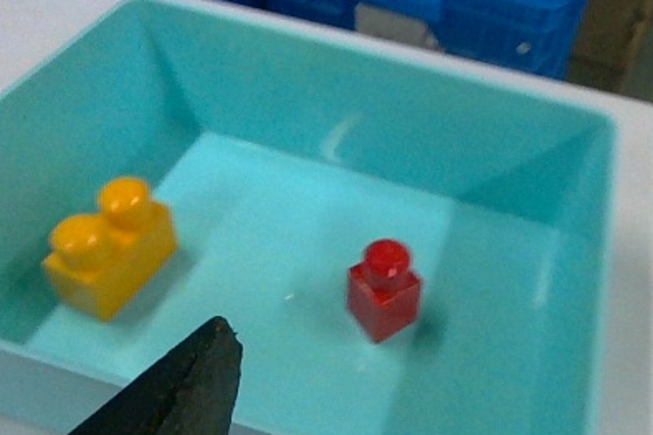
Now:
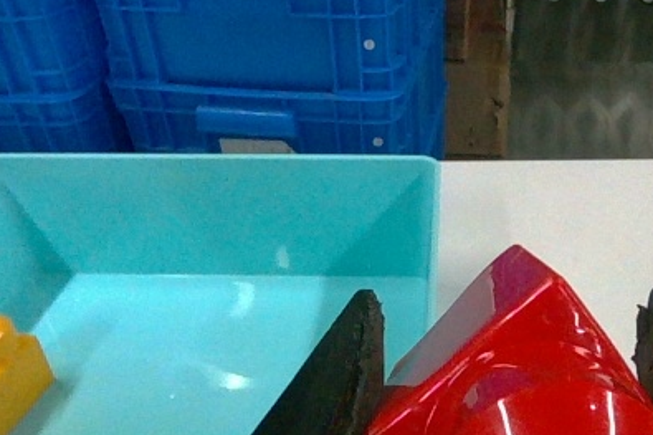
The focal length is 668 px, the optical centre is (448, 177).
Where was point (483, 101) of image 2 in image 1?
[625, 10]
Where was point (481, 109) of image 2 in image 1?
[620, 18]
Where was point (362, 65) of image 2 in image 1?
out of view
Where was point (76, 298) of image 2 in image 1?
[203, 160]
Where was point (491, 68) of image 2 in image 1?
out of view
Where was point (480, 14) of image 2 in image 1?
out of view
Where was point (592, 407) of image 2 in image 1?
moved
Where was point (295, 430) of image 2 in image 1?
on the gripper
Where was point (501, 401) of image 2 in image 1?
out of view
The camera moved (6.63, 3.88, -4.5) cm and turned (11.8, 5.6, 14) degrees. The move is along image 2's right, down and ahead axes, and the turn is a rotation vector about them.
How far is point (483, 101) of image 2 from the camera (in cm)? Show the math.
Match in image 1: (625, 10)
Lens distortion: small
Corrected for the turn = (625, 10) rotated by (-11.8, -5.6, -14) degrees = (526, 124)
Shift in x = 526 - 483 = 43 px
Pixels from centre = 526 - 448 = 78 px
Depth = (focal length * move right - pixels from centre * move ahead) / shift = (668 * 6.63 - 78 * (-4.5)) / 43 = (4428.84 - (-351)) / 43 = 4779.84 / 43 = 111.2 cm
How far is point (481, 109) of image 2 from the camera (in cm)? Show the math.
Match in image 1: (620, 18)
Lens distortion: small
Corrected for the turn = (620, 18) rotated by (-11.8, -5.6, -14) degrees = (523, 132)
Shift in x = 523 - 481 = 42 px
Pixels from centre = 523 - 448 = 75 px
Depth = (focal length * move right - pixels from centre * move ahead) / shift = (668 * 6.63 - 75 * (-4.5)) / 42 = (4428.84 - (-337.5)) / 42 = 4766.34 / 42 = 113.5 cm
